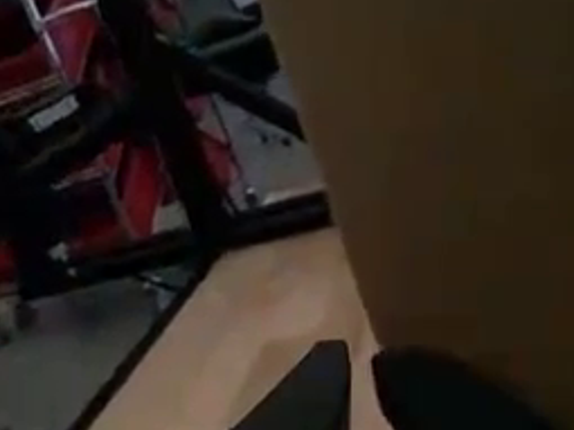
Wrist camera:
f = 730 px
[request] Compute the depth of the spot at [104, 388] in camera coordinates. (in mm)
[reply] It's 609mm away.
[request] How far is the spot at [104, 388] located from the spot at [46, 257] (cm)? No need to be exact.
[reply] Just about 37cm.
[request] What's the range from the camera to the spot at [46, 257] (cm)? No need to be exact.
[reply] Somewhere near 93cm.
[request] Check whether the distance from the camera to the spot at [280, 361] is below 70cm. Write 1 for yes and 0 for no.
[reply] 1
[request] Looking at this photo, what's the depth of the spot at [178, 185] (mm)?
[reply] Around 833mm.
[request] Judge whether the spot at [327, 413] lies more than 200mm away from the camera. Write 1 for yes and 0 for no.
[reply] 0
